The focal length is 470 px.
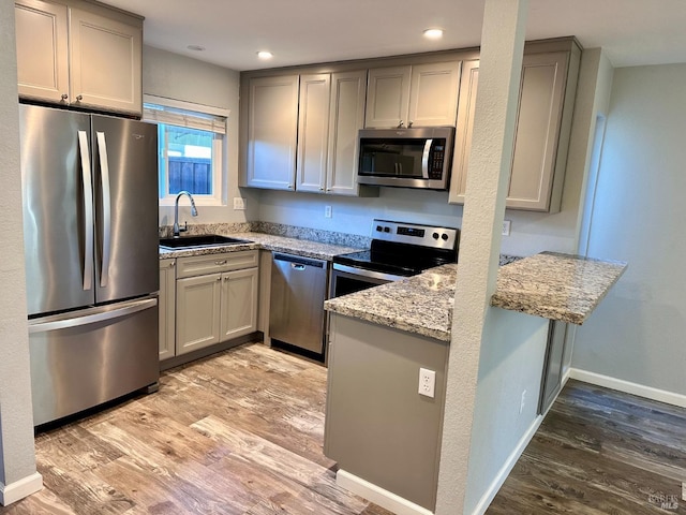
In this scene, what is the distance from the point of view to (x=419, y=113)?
11.0 feet

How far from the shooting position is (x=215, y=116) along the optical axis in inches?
166

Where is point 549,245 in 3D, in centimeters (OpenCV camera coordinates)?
(143, -9, 325)

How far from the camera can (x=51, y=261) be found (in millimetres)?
2432

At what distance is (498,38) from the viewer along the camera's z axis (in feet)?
4.98

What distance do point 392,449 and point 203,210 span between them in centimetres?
289

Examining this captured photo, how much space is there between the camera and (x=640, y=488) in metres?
2.40

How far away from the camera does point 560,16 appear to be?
244 cm

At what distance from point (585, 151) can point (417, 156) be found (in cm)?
108

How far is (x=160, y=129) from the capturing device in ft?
12.6

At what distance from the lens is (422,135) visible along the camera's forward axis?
129 inches

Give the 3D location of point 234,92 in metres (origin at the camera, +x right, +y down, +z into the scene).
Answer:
(-1.00, -1.51, 4.29)

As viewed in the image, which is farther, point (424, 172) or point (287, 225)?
point (287, 225)

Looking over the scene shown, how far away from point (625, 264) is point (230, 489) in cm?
245

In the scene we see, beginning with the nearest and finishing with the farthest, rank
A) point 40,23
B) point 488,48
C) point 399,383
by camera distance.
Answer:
point 488,48 → point 399,383 → point 40,23

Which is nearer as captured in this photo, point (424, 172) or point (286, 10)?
point (286, 10)

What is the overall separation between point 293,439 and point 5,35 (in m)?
2.30

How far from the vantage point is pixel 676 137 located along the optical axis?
3.23 meters

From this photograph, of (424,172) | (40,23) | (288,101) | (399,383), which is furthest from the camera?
(288,101)

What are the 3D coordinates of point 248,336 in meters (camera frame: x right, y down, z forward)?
(-0.84, 0.70, 4.14)

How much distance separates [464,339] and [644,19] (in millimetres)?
1989

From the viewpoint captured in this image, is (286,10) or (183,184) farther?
(183,184)

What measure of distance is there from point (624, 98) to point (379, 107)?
1755 mm
